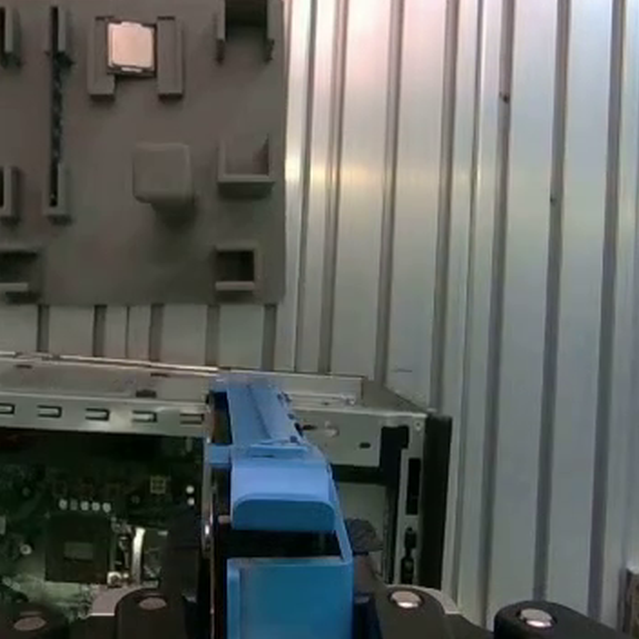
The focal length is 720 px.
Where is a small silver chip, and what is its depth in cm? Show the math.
Location: (127, 40)
Opposite edges: (131, 22), (131, 73)
Span in pixels = 73 - 22 = 51 px
Actual span: about 3.5 cm
Distance from the camera = focal length * actual span / span in pixels = 720 * 3.5 / 51 = 49.4 cm
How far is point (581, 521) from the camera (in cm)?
50.8
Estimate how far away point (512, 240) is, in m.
0.512
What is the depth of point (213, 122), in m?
0.503
